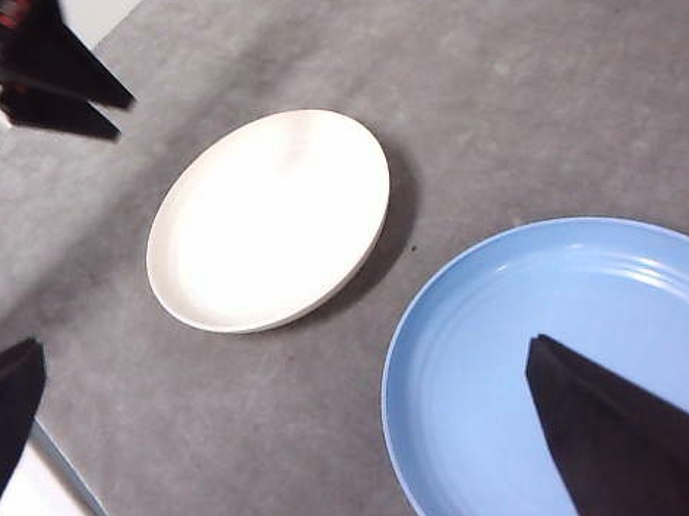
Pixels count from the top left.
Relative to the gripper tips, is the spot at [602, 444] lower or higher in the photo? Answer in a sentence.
The spot at [602, 444] is lower in the photo.
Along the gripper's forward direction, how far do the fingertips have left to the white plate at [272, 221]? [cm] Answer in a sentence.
In the pointing direction, the distance still to close between the jaws and the white plate at [272, 221] is 35.8 centimetres.
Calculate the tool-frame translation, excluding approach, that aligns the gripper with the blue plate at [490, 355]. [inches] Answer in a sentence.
To line the gripper up with the blue plate at [490, 355] in its own frame, it should move 4.5 inches to the right and 5.6 inches down.
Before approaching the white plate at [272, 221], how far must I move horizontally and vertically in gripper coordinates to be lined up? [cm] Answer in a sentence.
In the end effector's frame, pointing the fingers straight at the white plate at [272, 221] calls for a shift of 1.0 centimetres to the left and 12.6 centimetres down.
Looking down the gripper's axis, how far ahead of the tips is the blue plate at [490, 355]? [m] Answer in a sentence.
The axial distance from the jaws to the blue plate at [490, 355] is 0.207 metres.
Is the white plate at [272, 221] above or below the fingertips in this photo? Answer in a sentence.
In the photo, the white plate at [272, 221] is above the fingertips.
